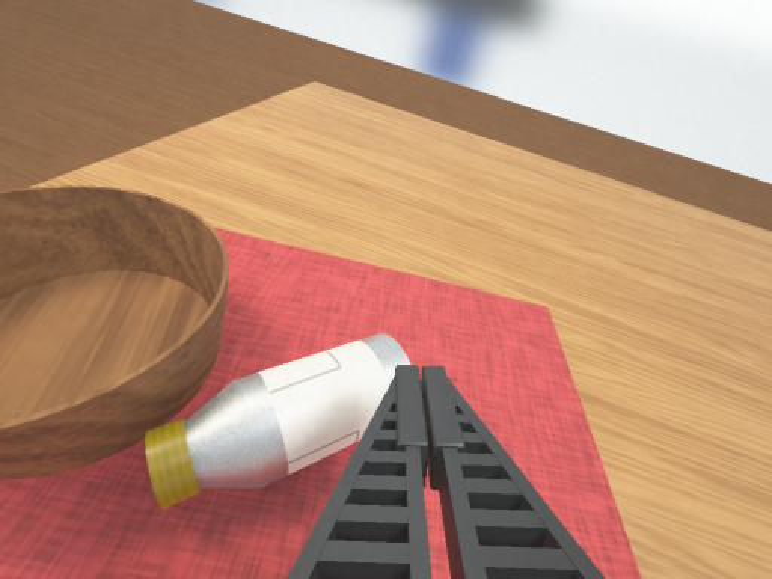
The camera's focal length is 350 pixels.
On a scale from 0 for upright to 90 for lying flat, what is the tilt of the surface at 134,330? Approx. 90 degrees
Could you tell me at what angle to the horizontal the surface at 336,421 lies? Approx. 50 degrees
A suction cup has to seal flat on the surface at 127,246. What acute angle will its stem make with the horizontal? Approx. 10 degrees
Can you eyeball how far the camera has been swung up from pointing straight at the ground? Approx. 48 degrees
